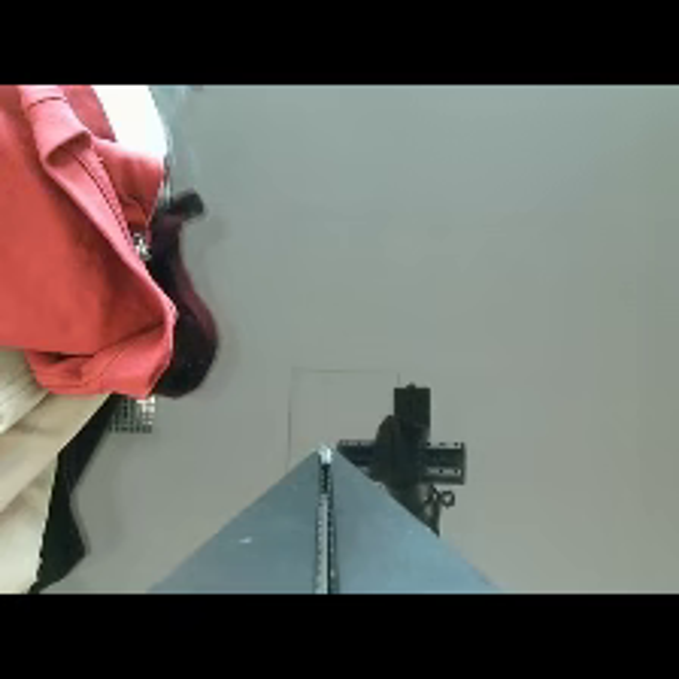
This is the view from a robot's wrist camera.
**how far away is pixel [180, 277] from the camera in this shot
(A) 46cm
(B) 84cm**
(A) 46cm

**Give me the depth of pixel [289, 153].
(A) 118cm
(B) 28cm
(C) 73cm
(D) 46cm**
(D) 46cm

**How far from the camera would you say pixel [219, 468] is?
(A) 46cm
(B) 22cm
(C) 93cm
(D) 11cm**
(A) 46cm

